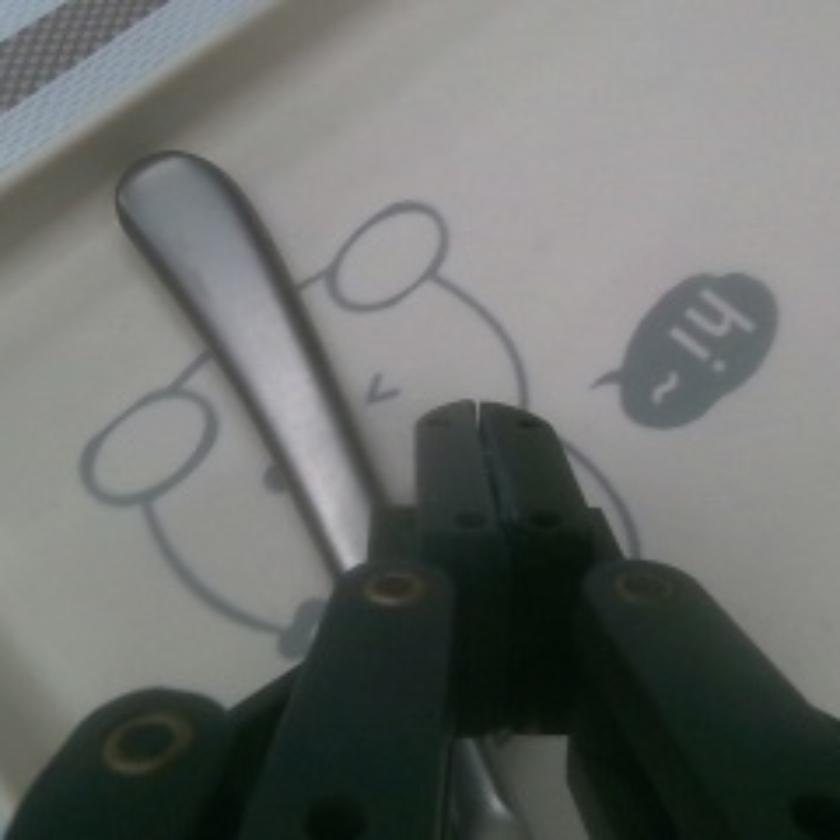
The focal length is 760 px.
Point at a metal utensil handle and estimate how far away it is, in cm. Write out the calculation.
Pixel: (243, 351)
Edge pixels: (230, 376), (310, 327)
Size in pixels = √((310 − 230)² + (376 − 327)²) = 94 px
True size ≈ 1.4 cm
Depth = focal length × true size / size in pixels = 760 × 1.4 / 94 = 11.3 cm
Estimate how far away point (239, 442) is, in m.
0.114
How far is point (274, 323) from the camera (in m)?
0.115
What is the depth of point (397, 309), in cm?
12.0
